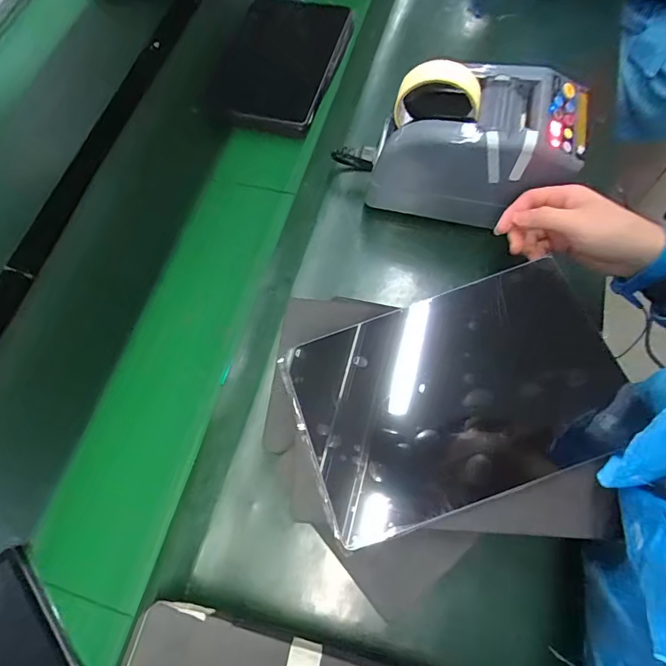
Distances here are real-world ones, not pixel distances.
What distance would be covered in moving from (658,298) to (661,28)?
710mm

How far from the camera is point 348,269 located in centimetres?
52.0

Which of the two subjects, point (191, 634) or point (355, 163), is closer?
point (191, 634)

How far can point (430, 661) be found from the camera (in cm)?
37.3

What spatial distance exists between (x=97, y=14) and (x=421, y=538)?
1.123 metres

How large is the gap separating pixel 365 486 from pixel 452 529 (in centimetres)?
7.1

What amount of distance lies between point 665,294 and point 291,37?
618 mm

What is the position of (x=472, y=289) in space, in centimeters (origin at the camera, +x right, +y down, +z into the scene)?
(12.2, -3.8, 37.4)

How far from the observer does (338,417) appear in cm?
34.9

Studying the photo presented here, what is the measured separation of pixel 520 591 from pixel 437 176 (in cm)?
41.2

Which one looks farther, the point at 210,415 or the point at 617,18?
the point at 617,18

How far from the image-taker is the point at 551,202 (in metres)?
0.404

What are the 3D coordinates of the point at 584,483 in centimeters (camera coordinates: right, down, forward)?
(18.6, 11.1, 31.3)

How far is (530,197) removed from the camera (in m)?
0.417

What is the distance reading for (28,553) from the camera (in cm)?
42.0

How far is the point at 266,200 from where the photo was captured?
0.571 meters

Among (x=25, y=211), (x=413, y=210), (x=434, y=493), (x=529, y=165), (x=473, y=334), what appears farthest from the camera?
(x=25, y=211)

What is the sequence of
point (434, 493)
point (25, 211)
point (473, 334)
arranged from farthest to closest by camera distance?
point (25, 211) → point (473, 334) → point (434, 493)

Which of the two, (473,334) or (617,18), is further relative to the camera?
(617,18)

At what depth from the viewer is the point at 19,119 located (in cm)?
102.3

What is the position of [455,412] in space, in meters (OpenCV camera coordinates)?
(0.099, 0.064, 0.343)

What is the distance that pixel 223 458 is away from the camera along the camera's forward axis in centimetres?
44.2

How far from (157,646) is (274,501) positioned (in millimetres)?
144
